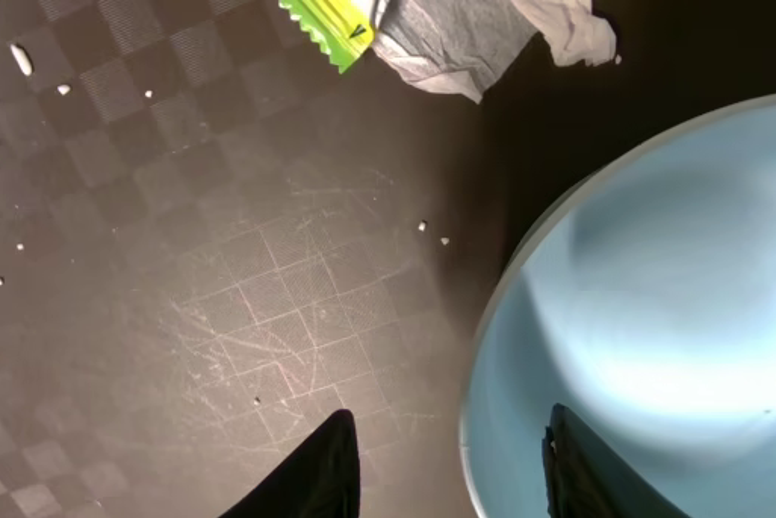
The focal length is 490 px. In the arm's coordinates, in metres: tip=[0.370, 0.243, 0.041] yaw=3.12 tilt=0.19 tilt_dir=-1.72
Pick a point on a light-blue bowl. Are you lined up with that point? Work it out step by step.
Light-blue bowl: at (708, 312)
Going straight down, the gripper lands at: (440, 353)
Error right in the picture ≈ 0.077 m
Error up in the picture ≈ 0.011 m
Picture right, in the arm's axes = (cos(yaw), sin(yaw)) = (cos(3.12), sin(3.12)) = (-1.000, 0.022)
Picture up, in the arm's axes = (-sin(yaw), cos(yaw)) = (-0.022, -1.000)
Move = error right × picture right + error up × picture up = 0.077 × (-1.000, 0.022) + 0.011 × (-0.022, -1.000) = (-0.077, -0.009) m
Target = tip + move = (0.370, 0.243) + (-0.077, -0.009) = (0.293, 0.234) m
Length of the move = √((-0.077)² + (-0.009)²) = 0.078 m
Lined up (within 0.02 m)? 0.078 ≥ 0.02, so no
